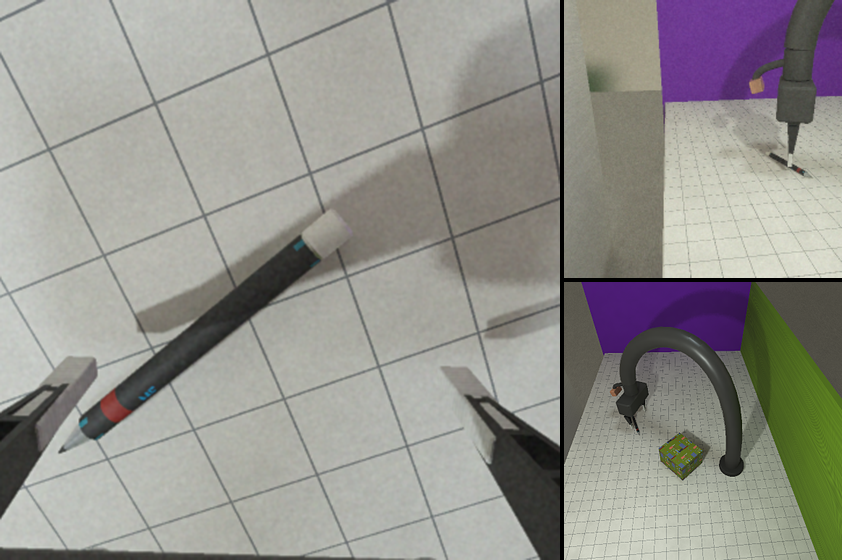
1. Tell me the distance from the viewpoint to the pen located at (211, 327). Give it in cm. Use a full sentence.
Along the camera's viewing axis, the pen located at (211, 327) is 13.8 centimeters out.
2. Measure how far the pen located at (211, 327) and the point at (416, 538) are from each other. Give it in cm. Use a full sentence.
The distance of the pen located at (211, 327) from the point at (416, 538) is about 12.0 centimeters.
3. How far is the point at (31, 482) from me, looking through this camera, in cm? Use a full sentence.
The distance from the camera to the point at (31, 482) is 16.5 centimeters.
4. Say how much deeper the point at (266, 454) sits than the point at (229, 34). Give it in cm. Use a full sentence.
Compared with the point at (229, 34), the point at (266, 454) is farther from the lens by 4.1 centimeters.
